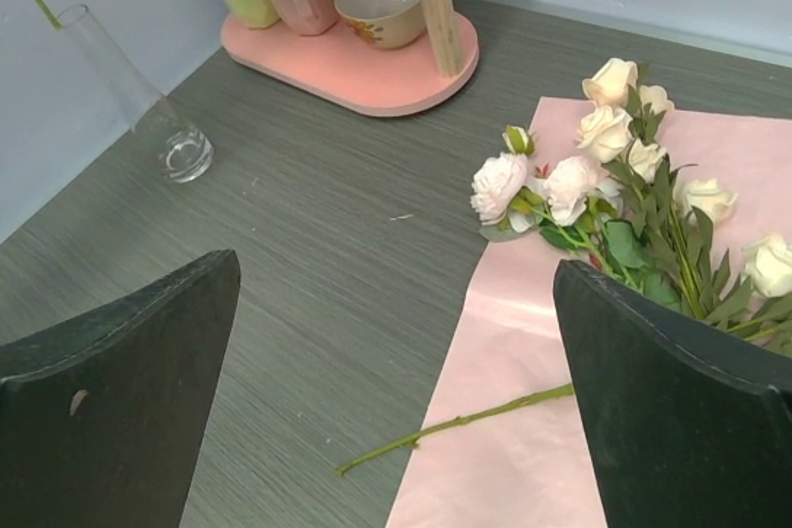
remaining stroke from the fingertips to the pink wrapping paper at (504, 483): 0.021 m
side offset from the fingertips to the pink wrapping paper at (504, 483): 0.073 m to the right
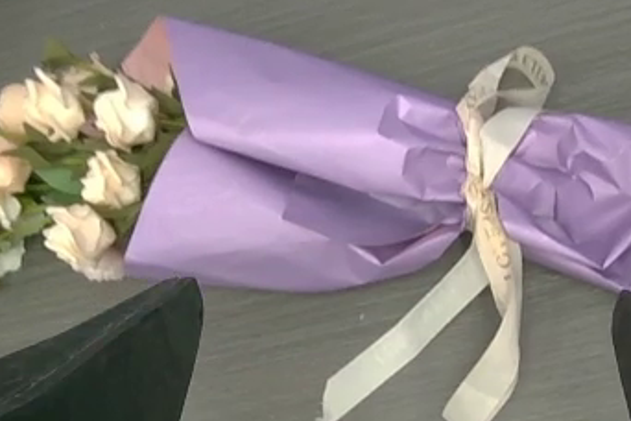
remaining stroke from the fingertips to the lilac paper at (312, 174): 0.234 m
side offset from the fingertips to the cream ribbon at (493, 261): 0.049 m to the right
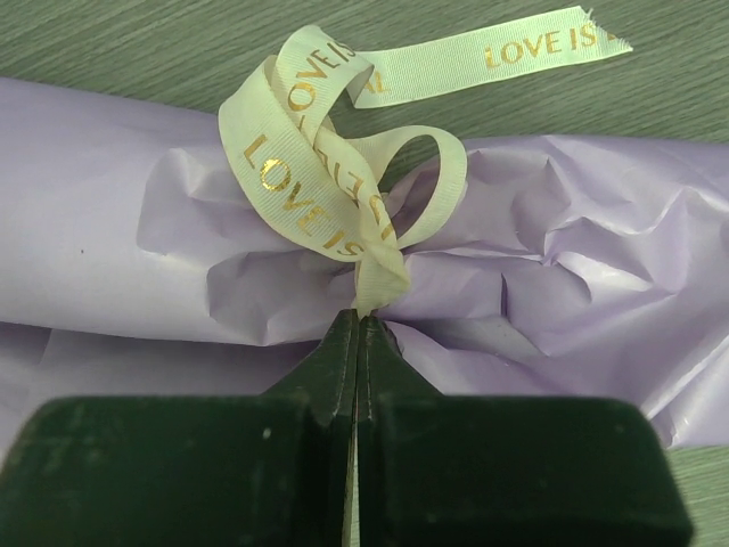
remaining stroke from the fingertips to the lilac paper at (583, 242): 0.032 m
side offset from the fingertips to the lilac paper at (583, 242): 0.083 m to the right
